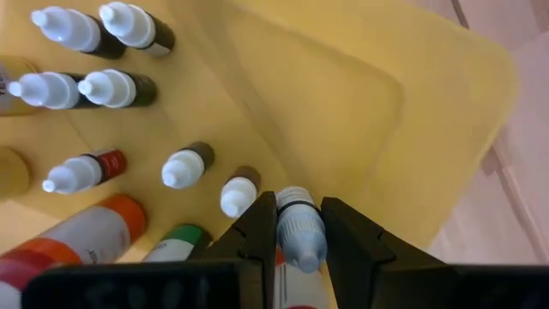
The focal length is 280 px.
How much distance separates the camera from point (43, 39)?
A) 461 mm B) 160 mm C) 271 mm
B
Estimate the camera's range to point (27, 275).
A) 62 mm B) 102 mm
B
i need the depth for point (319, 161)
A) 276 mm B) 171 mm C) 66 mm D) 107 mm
B
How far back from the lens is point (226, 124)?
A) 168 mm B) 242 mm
A
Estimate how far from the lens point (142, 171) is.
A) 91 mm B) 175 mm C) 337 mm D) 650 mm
B
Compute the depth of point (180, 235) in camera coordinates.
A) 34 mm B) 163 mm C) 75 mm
B
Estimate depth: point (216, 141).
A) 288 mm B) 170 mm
B
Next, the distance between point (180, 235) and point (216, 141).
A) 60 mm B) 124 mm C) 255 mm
A
